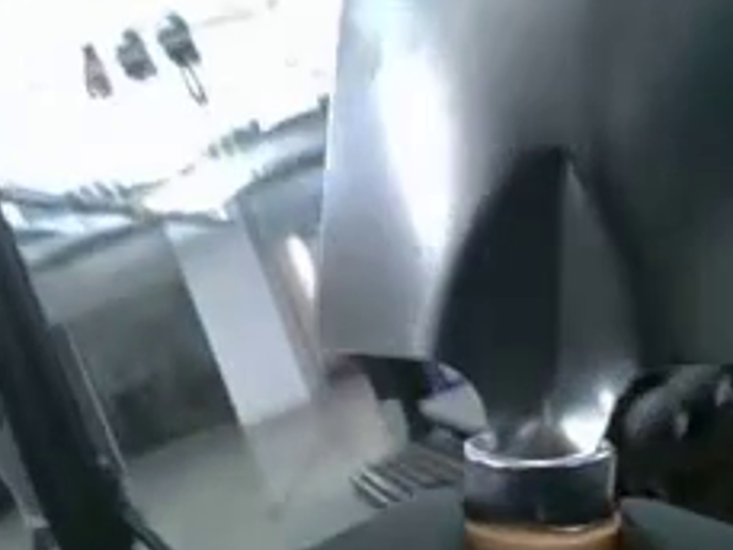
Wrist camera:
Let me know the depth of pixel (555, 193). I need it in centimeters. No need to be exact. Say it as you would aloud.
Nine centimetres.
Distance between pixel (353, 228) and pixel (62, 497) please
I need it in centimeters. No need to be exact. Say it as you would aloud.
Fifty-eight centimetres.
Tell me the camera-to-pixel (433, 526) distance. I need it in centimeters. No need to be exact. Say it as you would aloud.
Eight centimetres.
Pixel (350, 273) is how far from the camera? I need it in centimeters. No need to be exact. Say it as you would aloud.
Ten centimetres.
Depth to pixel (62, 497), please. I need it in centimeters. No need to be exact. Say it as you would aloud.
Sixty-four centimetres.
